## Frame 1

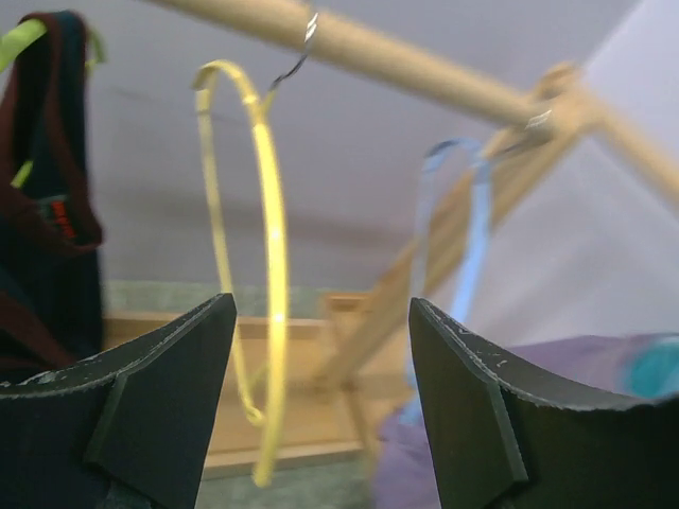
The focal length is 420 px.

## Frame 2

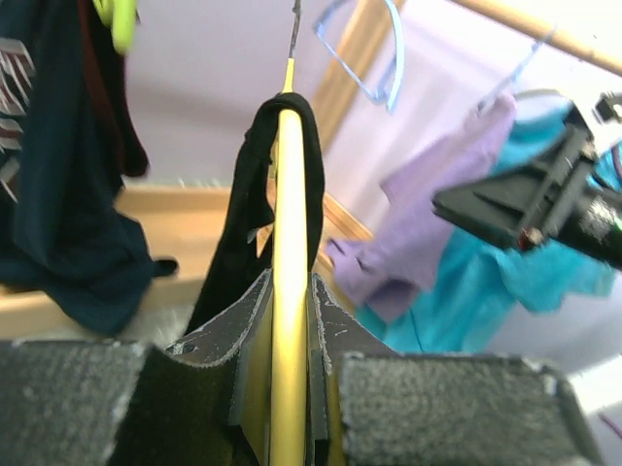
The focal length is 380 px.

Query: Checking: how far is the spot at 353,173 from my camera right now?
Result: Looks like 99.0 cm.
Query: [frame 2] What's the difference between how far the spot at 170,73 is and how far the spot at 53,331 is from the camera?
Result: Roughly 24.4 cm farther from the camera.
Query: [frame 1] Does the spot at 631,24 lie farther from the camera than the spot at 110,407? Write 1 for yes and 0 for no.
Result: 1
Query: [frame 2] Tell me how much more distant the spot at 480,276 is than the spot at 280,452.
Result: That's about 43.2 cm.
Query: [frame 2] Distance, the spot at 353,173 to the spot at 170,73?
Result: Around 49.2 cm.
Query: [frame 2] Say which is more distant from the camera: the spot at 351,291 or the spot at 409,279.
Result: The spot at 351,291 is further away.
